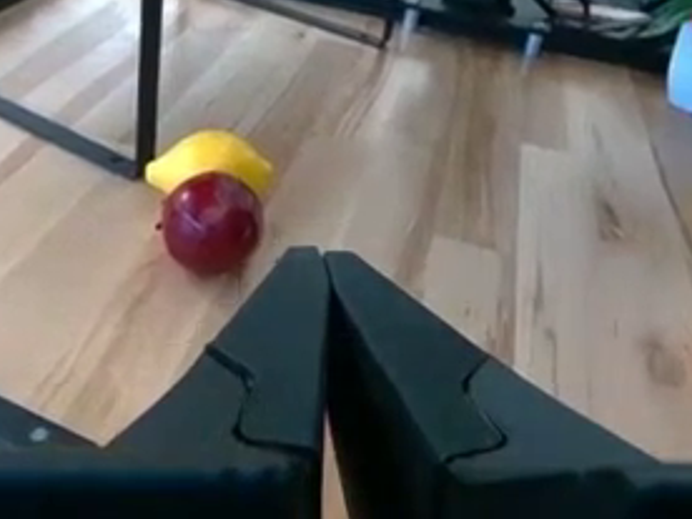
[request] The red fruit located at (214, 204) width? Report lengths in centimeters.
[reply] approx. 4.5 cm
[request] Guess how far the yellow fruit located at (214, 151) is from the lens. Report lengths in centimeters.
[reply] approx. 41.7 cm
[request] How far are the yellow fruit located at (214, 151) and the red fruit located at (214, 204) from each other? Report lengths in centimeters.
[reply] approx. 5.3 cm
